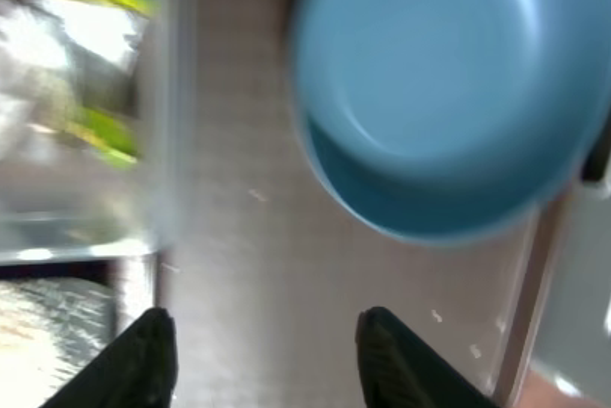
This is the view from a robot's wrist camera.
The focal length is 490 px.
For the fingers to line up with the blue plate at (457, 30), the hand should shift 12 cm to the right.
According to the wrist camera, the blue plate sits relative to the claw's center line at 1 cm up.
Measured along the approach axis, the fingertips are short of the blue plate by 24 cm.
